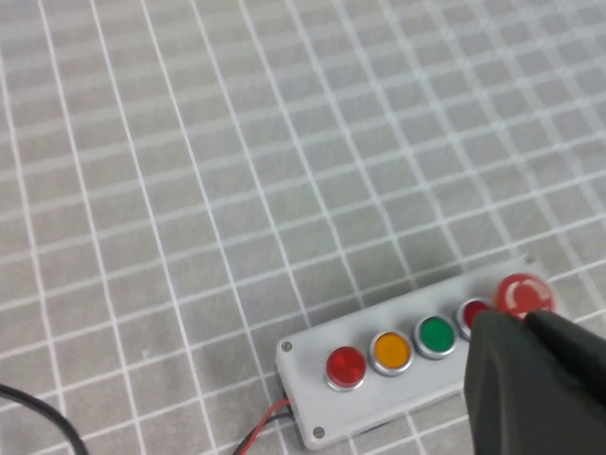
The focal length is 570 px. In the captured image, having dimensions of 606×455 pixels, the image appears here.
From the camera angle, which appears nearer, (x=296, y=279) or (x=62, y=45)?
(x=296, y=279)

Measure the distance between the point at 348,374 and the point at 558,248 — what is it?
251mm

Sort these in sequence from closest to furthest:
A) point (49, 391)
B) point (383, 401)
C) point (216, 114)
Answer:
point (383, 401) < point (49, 391) < point (216, 114)

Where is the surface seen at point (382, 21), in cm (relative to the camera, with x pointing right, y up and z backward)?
(9.1, 22.8, -61.6)

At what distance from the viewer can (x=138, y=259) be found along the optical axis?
1.588 feet

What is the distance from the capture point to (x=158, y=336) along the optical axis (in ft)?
1.497

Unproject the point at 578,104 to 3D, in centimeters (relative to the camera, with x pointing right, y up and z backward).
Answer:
(28.1, 13.0, -57.8)

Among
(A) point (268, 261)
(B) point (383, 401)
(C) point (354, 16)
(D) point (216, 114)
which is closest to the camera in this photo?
(B) point (383, 401)

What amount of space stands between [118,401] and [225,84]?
31.2 cm

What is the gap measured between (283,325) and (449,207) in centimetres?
18.7

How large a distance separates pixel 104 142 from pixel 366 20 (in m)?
0.302

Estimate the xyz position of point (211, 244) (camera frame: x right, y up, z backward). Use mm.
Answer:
(-73, -8, -493)

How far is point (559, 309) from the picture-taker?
46.9 cm

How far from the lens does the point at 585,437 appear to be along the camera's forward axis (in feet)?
0.247

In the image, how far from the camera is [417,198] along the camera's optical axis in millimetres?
523

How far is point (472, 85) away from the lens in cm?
58.3

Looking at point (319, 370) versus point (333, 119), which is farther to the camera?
point (333, 119)

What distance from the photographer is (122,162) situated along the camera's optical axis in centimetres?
52.5

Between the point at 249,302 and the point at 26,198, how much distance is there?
21.7 centimetres

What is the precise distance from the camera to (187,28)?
0.599 meters

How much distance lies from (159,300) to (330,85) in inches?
10.70

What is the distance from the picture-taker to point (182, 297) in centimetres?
47.2

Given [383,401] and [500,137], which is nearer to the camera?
[383,401]
